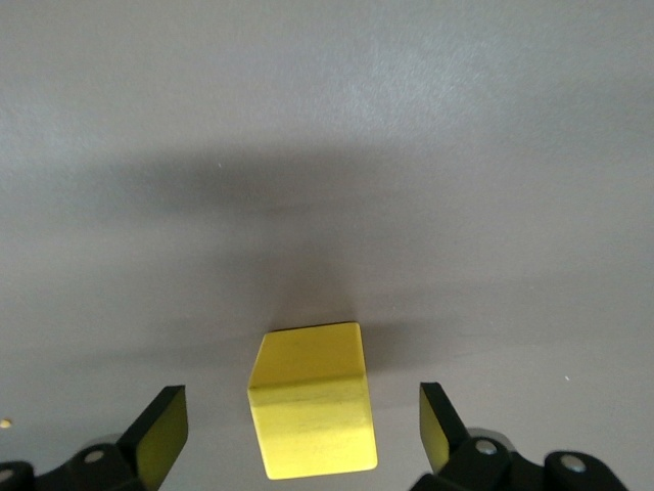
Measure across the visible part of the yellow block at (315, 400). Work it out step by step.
Real span ~ 4.9 cm
Opposite edges: (252, 409), (367, 394)
Apparent span = sqrt((367 - 252)**2 + (409 - 394)**2) = 116 px
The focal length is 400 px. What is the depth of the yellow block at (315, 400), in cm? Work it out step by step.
Depth = focal length * real span / apparent span = 400 * 4.9 / 116 = 16.9 cm
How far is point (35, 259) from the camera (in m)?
0.197
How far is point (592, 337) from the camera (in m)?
0.205
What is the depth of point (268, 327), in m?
0.207
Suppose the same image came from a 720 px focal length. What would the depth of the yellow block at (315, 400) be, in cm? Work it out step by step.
Depth = focal length * real span / apparent span = 720 * 4.9 / 116 = 30.4 cm
